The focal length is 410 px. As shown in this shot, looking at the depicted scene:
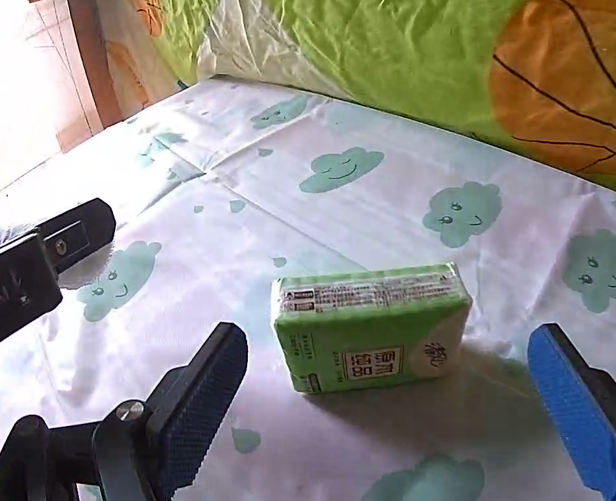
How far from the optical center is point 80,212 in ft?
0.45

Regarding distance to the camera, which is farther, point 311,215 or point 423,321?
point 311,215

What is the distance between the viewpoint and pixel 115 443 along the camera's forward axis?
69mm

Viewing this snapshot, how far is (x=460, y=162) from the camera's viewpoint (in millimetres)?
273

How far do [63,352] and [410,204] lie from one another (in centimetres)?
23.5

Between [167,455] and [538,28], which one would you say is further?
[538,28]

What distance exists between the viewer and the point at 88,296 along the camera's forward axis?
230 millimetres

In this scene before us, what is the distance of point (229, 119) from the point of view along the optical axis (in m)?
0.39

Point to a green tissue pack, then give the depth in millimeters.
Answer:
[372, 331], 134 millimeters

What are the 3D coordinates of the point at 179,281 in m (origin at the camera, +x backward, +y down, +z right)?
(-0.230, 0.019, -0.076)

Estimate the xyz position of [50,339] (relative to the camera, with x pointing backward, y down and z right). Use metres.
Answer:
(-0.208, 0.056, -0.161)

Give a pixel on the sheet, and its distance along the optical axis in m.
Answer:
[448, 423], 0.147 m

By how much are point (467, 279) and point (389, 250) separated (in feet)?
0.15

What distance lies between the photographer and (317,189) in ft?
0.91

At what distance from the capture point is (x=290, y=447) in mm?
152

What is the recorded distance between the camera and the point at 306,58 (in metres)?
0.33

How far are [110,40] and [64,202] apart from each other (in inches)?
20.12

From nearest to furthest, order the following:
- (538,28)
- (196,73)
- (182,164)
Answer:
(538,28) < (182,164) < (196,73)

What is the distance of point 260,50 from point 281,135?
105 mm
